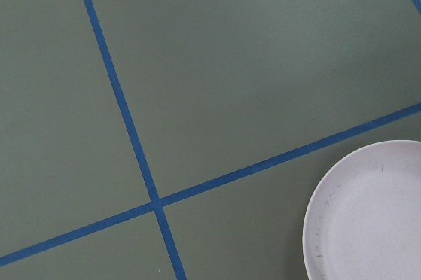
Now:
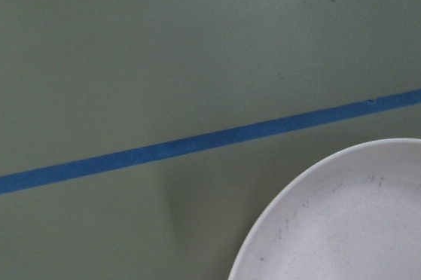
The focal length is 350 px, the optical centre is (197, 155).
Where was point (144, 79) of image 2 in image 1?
[238, 133]
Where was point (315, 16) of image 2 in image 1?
[326, 81]
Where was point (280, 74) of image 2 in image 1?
[311, 117]
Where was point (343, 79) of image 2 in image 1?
[349, 113]
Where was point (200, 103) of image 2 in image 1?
[270, 140]
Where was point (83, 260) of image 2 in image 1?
[224, 229]
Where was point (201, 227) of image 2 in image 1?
[282, 206]
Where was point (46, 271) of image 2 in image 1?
[207, 236]
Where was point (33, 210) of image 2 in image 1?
[195, 207]
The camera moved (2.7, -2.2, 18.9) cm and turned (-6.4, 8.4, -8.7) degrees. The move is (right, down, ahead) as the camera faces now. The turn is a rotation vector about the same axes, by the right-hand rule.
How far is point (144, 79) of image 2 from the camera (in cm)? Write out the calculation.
In image 1: (238, 133)
Lens distortion: small
Without the rotation = (238, 133) rotated by (6.4, -8.4, 8.7) degrees = (193, 96)
Disparity in x = 193 - 144 = 49 px
Pixels from centre = 193 - 197 = -4 px
Depth = (focal length × move right - pixels from centre × move ahead) / disparity = (350 × 2.7 - (-4) × 18.9) / 49 = (945 - (-75.6)) / 49 = 1020.6 / 49 = 20.8 cm
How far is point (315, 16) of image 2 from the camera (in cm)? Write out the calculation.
In image 1: (326, 81)
Lens distortion: small
Without the rotation = (326, 81) rotated by (6.4, -8.4, 8.7) degrees = (285, 60)
Disparity in y = 60 - 16 = 44 px
Pixels from centre = 60 - 155 = -95 px
Depth = (focal length × move down - pixels from centre × move ahead) / disparity = (350 × (-2.2) - (-95) × 18.9) / 44 = (-770 - (-1795.5)) / 44 = 1025.5 / 44 = 23.3 cm
